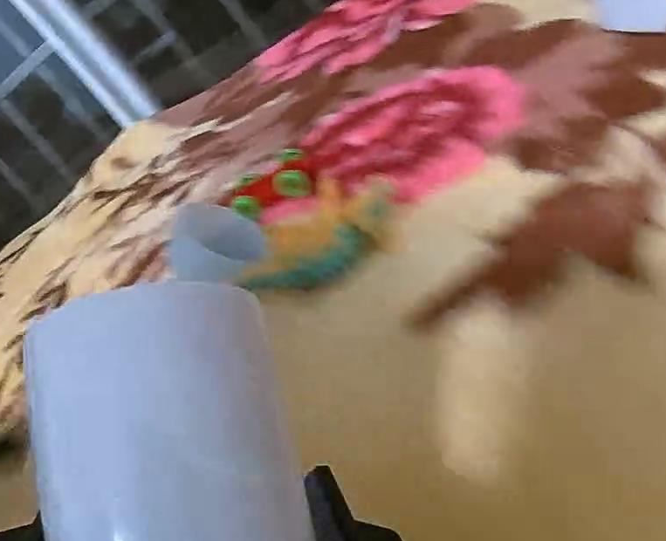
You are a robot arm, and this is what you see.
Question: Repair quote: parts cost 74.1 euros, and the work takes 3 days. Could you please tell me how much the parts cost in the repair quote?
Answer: The parts cost 74.1 euros.

Question: Find the depth of the spot at 238,15. (Unit: inches)
Answer: roughly 30.2 inches

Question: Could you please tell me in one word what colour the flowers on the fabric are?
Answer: Pink

Question: How far would I have to move to get from the spot at 92,463 to the spot at 593,270 in a straight line, in inches?
Answer: roughly 6.8 inches

Question: Calculate the distance from the pale grey cylinder container at 173,489 to the spot at 578,26. (Unit: inches)
Answer: roughly 17.6 inches

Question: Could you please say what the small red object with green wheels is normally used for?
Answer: It looks like a toy vehicle, which is normally used for play.

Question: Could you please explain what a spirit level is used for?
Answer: A spirit level is used to check whether a surface is perfectly horizontal or vertical.

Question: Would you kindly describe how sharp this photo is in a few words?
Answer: Blurry, with soft details

Question: farther from camera: the pale grey cylinder container at 173,489 than the spot at 578,26?
Answer: no

